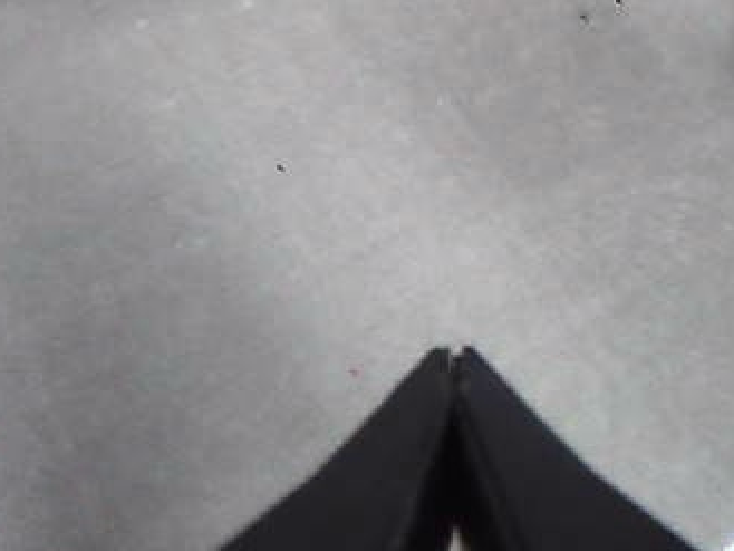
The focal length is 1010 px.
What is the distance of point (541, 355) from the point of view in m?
0.457

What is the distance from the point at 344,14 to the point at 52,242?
18.9 cm

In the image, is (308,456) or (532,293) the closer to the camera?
(308,456)

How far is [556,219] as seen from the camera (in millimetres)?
486

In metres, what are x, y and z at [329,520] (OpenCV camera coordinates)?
(-0.003, 0.021, 0.090)

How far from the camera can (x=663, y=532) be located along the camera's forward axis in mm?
86

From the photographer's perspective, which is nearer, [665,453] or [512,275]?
[665,453]

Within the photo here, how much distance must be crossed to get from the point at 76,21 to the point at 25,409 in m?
0.206

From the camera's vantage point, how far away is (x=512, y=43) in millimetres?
531

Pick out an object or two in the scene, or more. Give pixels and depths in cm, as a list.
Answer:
- bare counter (282, 155): 49.8 cm

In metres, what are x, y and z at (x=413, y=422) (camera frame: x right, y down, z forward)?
(0.005, 0.015, 0.109)

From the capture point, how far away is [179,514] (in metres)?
0.426

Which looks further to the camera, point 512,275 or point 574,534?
point 512,275

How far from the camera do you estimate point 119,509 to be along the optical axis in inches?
16.83

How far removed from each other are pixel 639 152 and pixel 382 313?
15.8cm

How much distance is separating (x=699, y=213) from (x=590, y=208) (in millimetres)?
55

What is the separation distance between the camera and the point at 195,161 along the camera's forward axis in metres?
0.496

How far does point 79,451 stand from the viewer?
0.437 meters
